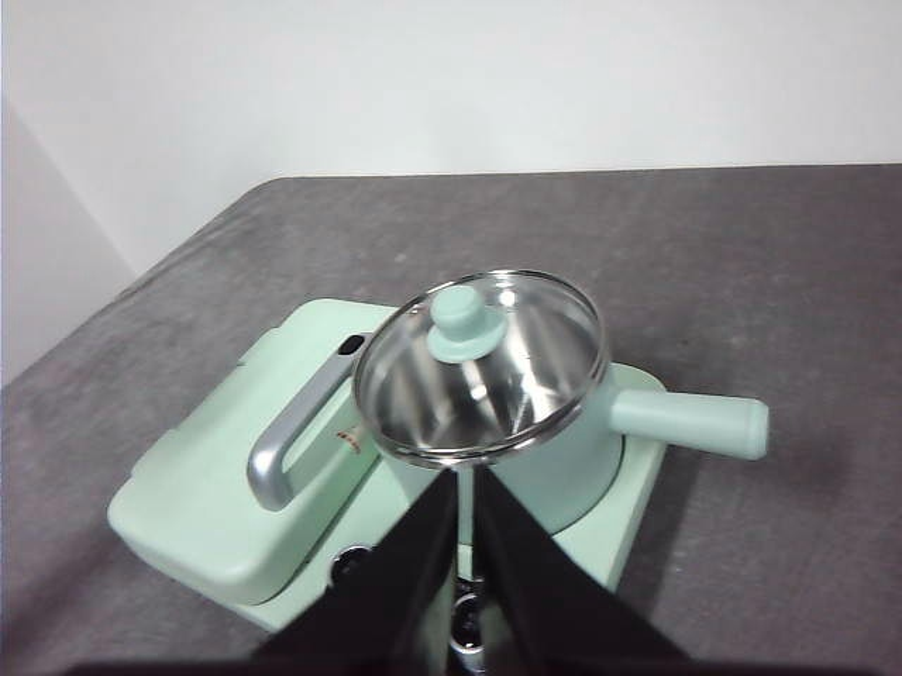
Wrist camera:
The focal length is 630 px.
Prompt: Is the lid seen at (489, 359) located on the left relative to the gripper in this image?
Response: no

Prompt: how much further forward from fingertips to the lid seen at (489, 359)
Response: Around 0.233 m forward.

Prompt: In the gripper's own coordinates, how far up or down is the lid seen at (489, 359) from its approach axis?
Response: The gripper should go 0.074 m down.

